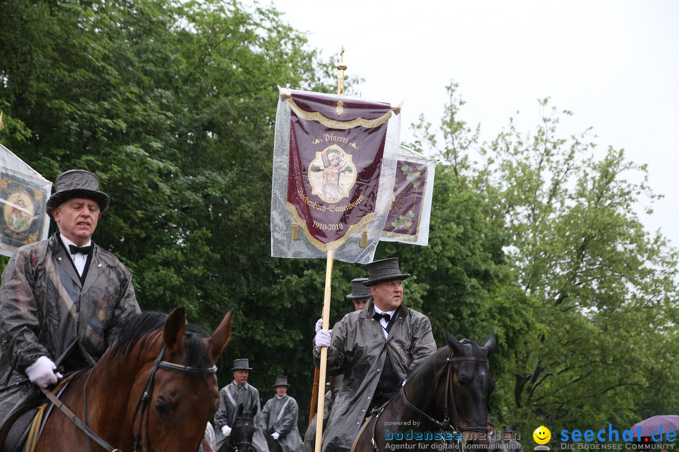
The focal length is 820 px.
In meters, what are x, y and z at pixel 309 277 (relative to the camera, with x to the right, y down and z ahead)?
(-0.95, 1.65, 26.17)

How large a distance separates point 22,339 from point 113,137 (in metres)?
17.2

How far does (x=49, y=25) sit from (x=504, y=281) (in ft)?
69.6

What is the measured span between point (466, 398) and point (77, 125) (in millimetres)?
16003

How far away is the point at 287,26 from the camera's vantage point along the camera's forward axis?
109ft

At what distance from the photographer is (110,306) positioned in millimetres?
5004

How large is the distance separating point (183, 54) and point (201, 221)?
690 centimetres

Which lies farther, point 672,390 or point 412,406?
point 672,390

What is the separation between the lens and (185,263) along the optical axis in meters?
23.9

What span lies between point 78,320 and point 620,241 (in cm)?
3536

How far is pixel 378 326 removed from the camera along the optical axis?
7645 millimetres

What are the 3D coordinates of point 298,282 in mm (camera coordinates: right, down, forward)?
(-1314, 1816, 26234)

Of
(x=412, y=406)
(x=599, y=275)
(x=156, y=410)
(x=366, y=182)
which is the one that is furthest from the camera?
(x=599, y=275)

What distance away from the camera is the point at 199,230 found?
24.7 m

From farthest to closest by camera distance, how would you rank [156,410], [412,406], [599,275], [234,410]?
[599,275] > [234,410] > [412,406] > [156,410]

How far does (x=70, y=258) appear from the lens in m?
5.06

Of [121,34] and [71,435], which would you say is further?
[121,34]

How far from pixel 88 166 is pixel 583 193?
26295mm

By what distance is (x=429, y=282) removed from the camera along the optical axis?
2816cm

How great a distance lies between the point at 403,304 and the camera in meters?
7.60

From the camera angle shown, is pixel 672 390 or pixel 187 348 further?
pixel 672 390

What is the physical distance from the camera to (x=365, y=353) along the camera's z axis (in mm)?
7516

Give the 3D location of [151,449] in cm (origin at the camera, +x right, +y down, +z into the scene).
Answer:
(-90, 108, 396)
